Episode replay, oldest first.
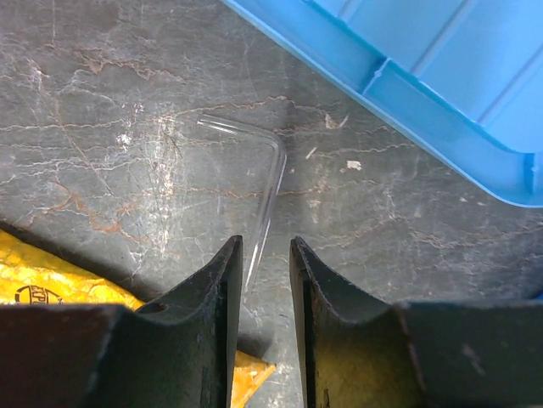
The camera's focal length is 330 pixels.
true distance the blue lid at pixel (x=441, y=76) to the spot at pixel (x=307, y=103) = 0.06 m
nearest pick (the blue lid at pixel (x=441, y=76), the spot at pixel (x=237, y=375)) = the blue lid at pixel (x=441, y=76)
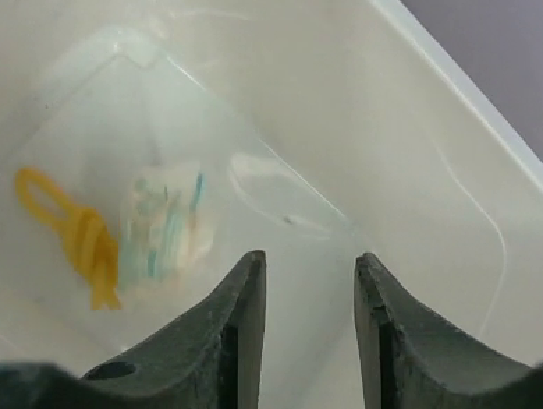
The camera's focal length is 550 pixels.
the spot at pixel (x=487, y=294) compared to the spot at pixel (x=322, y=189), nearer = the spot at pixel (x=487, y=294)
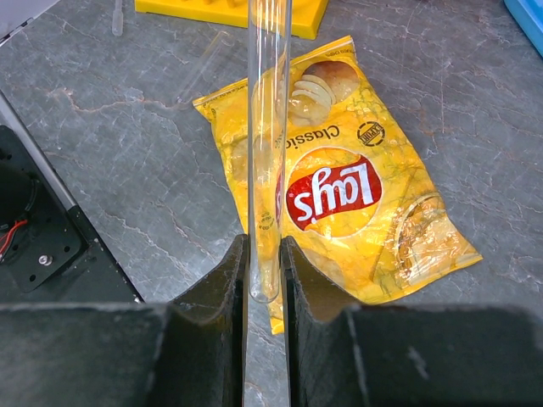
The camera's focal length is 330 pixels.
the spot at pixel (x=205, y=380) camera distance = 0.06 m
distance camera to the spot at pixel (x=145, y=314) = 0.03 m
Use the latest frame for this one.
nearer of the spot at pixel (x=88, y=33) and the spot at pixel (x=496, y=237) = the spot at pixel (x=496, y=237)
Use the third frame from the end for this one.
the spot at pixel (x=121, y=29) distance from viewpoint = 0.15 m
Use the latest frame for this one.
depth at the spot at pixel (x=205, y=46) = 0.38 m
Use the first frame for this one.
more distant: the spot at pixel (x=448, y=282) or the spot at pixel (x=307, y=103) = the spot at pixel (x=448, y=282)
